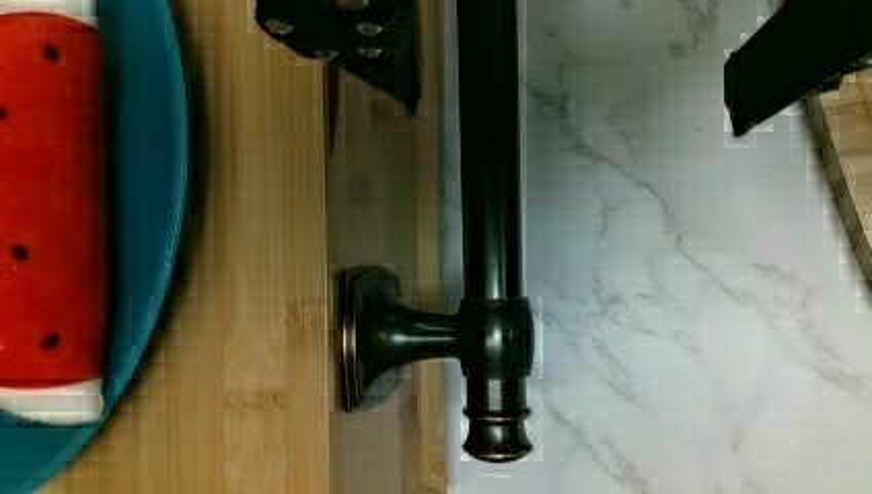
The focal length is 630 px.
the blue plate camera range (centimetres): 19.5
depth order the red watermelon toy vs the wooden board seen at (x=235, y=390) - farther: wooden board
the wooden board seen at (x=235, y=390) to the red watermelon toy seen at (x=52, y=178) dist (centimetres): 8.2
